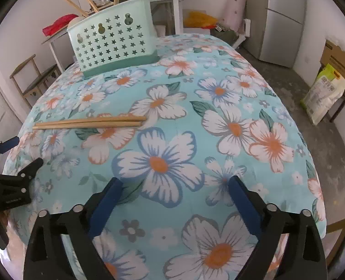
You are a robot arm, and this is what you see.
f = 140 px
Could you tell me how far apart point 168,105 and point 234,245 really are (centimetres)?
14.9
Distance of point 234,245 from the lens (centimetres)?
7.1
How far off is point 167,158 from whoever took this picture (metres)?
0.120
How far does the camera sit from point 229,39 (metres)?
1.354
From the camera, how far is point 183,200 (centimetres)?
9.6
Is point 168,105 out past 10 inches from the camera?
no
